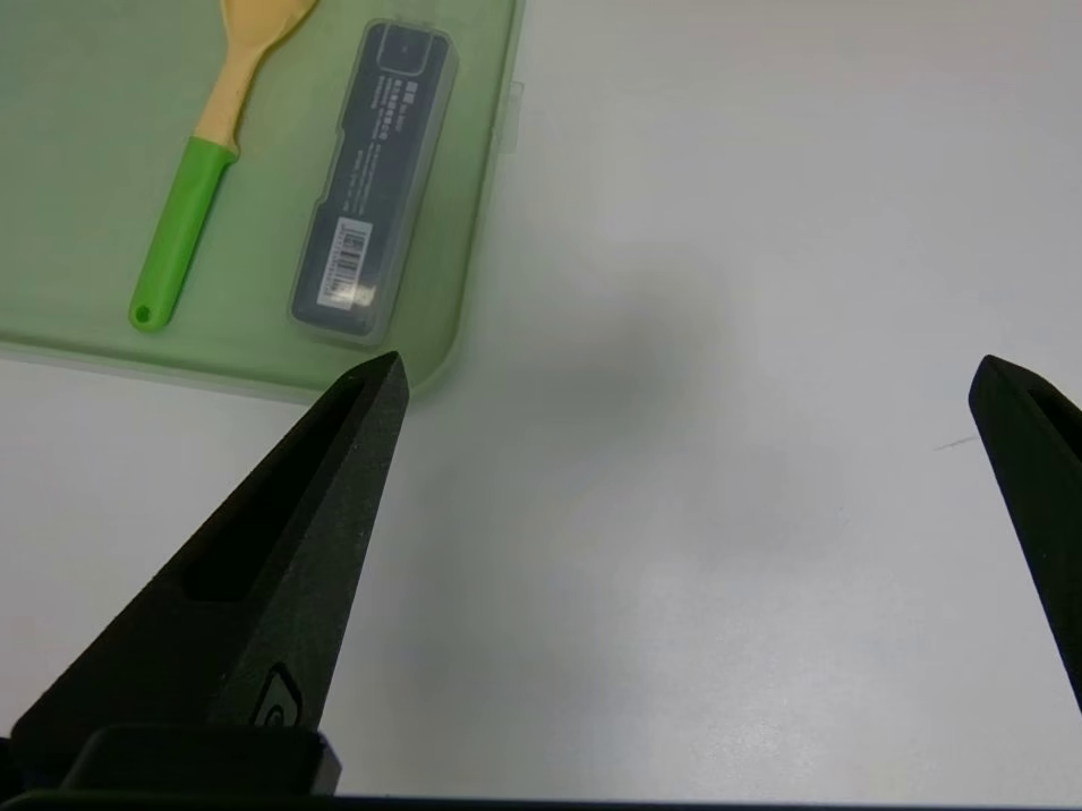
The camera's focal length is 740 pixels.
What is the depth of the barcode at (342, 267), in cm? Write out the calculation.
Actual size ≈ 3.4 cm
Opposite edges: (334, 307), (354, 220)
Apparent size = sqrt((354 - 334)^2 + (307 - 220)^2) = 89 px
Distance from the camera = focal length * actual size / apparent size = 740 * 3.4 / 89 = 28.3 cm
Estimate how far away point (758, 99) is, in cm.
30.3
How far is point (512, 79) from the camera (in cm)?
30.0
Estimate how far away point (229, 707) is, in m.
0.064
